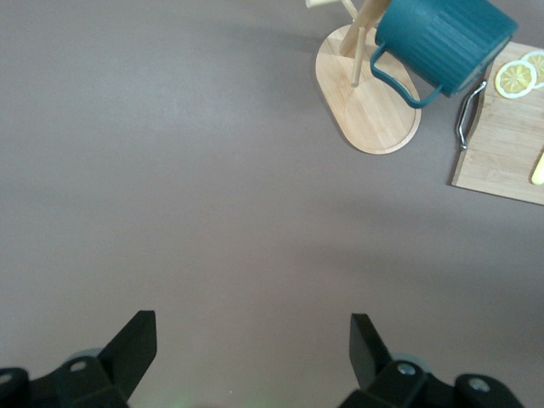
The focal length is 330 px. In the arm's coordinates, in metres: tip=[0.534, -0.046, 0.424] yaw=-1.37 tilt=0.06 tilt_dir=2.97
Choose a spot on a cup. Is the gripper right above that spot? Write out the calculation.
Cup: pixel (445, 43)
Going straight down, the gripper lands at: (273, 208)
Offset right in the image ≈ 0.163 m
Offset up in the image ≈ 0.185 m
Image right, in the arm's axes = (cos(yaw), sin(yaw)) = (cos(-1.37), sin(-1.37)) = (0.199, -0.980)
Image up, in the arm's axes = (-sin(yaw), cos(yaw)) = (0.980, 0.199)
Move = offset right · image right + offset up · image up = 0.163 · (0.199, -0.980) + 0.185 · (0.980, 0.199) = (0.214, -0.123) m
Goal = tip + move = (0.534, -0.046) + (0.214, -0.123) = (0.748, -0.169) m
Length of the move = √(0.214² + (-0.123)²) = 0.247 m
Lined up (within 0.02 m)? 0.247 ≥ 0.02, so no
